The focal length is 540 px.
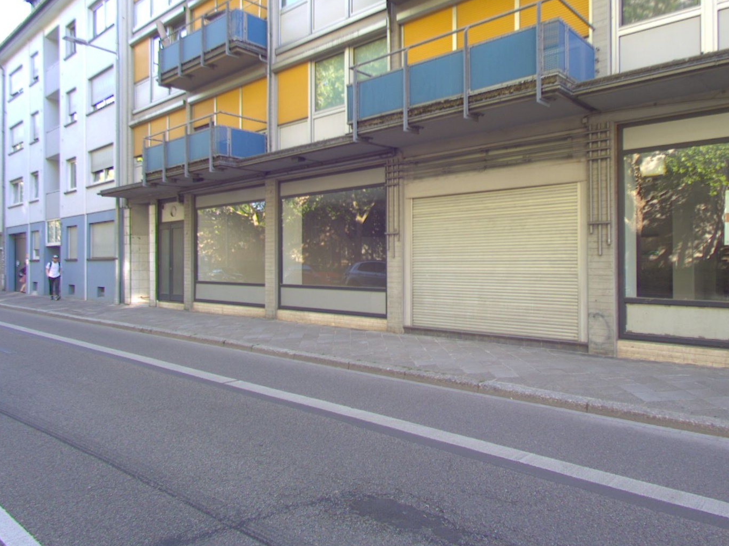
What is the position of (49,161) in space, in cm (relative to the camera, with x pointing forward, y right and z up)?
(2487, -1454, 503)

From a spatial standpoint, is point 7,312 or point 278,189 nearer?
point 278,189

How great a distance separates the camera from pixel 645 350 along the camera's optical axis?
296 inches

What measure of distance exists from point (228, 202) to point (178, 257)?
9.69 ft

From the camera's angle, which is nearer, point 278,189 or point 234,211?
point 278,189

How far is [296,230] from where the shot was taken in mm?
13535

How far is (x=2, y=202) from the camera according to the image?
97.1 ft

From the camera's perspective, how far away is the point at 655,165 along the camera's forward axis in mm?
7669

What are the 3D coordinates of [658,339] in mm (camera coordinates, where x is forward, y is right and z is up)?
(7416, 4113, -907)

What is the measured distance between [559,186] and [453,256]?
2251 mm

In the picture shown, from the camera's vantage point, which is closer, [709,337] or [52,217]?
[709,337]

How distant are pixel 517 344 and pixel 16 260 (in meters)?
29.1

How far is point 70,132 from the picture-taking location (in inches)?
883

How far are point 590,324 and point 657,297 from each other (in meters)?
1.00

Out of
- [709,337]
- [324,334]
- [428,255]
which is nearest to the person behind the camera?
[709,337]

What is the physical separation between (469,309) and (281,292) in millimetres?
5294

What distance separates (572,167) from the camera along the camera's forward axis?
8.18m

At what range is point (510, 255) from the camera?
29.2ft

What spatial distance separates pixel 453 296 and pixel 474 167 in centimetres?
227

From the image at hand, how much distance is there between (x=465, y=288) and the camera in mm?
9563

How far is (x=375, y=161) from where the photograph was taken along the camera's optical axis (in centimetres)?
1084

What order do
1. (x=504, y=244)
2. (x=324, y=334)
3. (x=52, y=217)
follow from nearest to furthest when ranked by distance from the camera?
(x=504, y=244) → (x=324, y=334) → (x=52, y=217)

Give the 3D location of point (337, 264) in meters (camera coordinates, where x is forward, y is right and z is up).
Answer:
(20.22, -1.02, 0.30)
